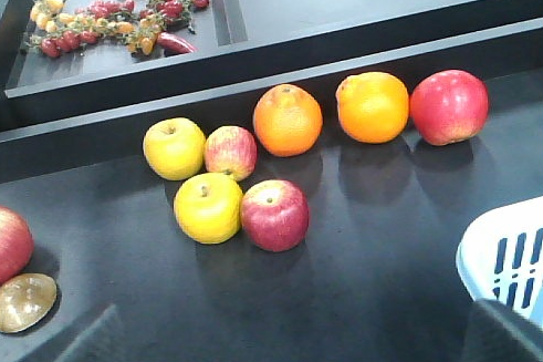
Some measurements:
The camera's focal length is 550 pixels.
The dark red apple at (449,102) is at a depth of 65 cm.
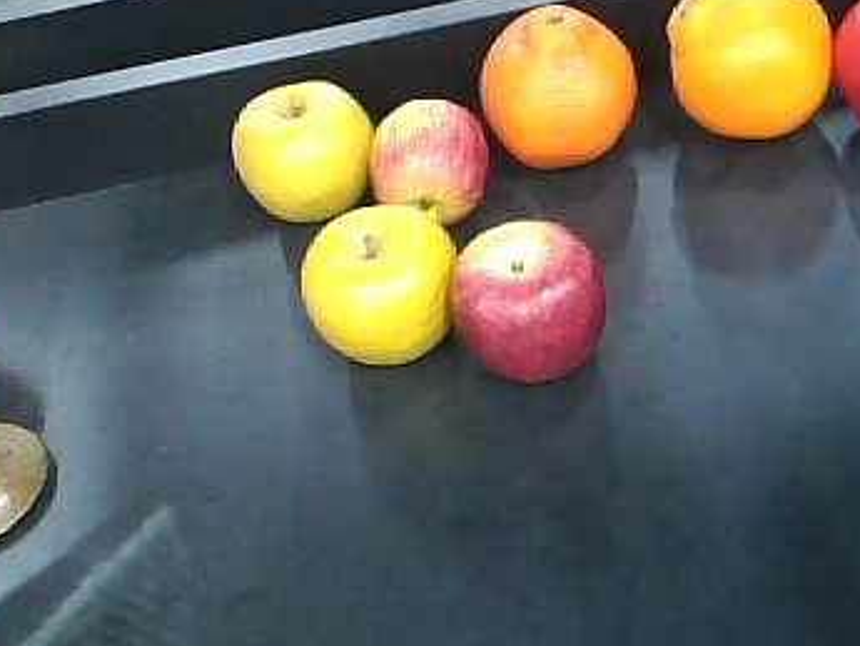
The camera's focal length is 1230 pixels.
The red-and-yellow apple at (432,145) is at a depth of 68 cm.
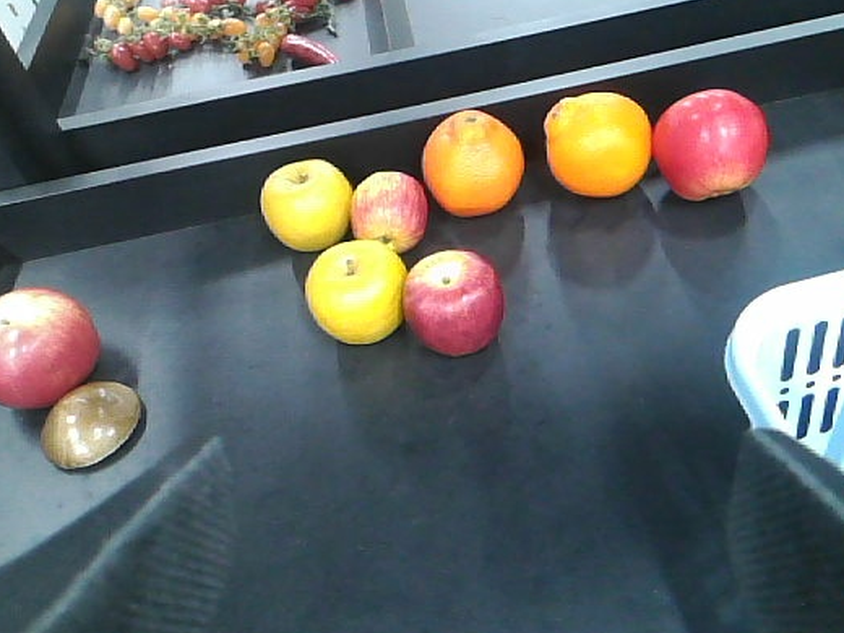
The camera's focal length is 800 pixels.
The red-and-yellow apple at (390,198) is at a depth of 68 cm.
